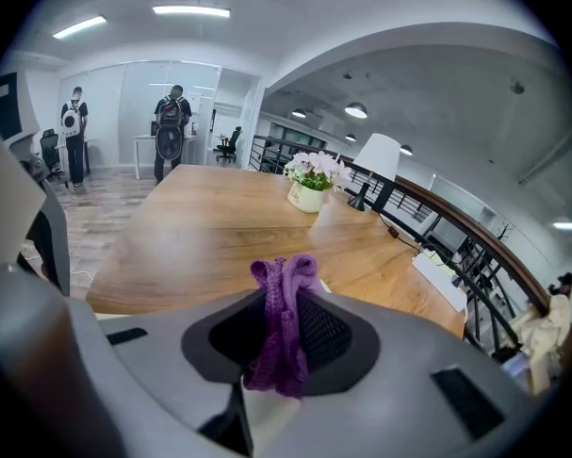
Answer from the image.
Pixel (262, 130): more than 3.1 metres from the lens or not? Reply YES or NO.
YES
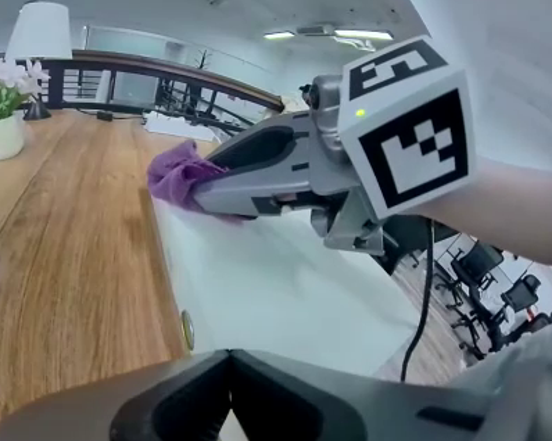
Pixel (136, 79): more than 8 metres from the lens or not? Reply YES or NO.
NO
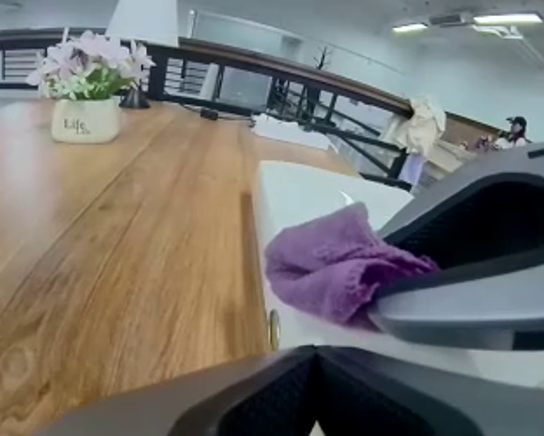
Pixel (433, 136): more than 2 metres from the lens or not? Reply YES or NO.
NO
